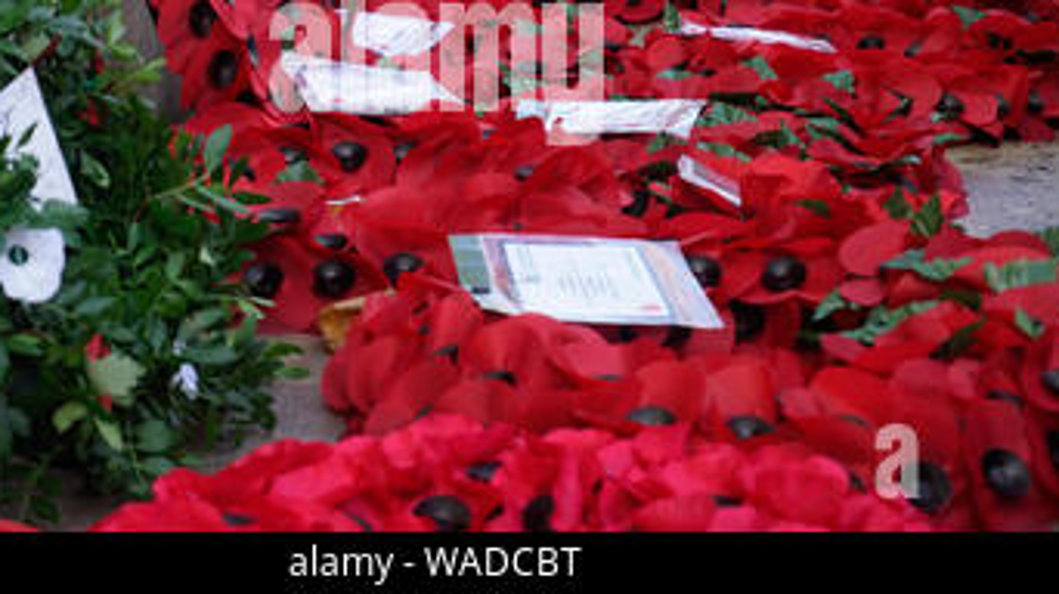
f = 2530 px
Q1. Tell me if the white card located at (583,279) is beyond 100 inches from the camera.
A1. no

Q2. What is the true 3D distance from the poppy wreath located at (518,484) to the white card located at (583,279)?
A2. Just about 28.9 centimeters.

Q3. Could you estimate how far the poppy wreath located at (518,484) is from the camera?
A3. Roughly 152.0 centimeters.

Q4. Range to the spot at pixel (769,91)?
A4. Looks like 211.4 centimeters.

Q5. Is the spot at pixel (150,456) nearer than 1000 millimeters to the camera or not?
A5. no

